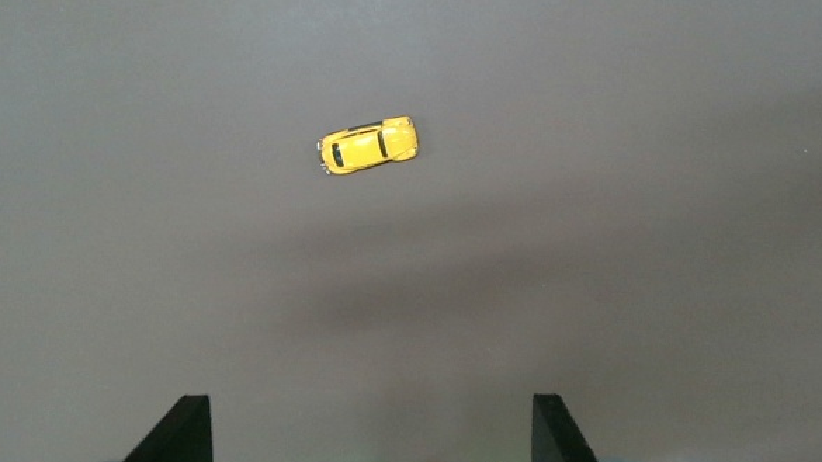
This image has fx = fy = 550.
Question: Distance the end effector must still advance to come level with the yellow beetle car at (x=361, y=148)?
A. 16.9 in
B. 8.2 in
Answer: A.

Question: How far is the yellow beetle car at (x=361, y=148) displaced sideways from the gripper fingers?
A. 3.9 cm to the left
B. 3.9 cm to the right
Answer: A.

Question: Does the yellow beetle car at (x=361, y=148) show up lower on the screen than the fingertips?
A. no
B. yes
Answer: A.

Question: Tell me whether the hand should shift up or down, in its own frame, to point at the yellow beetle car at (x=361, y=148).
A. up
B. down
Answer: A.

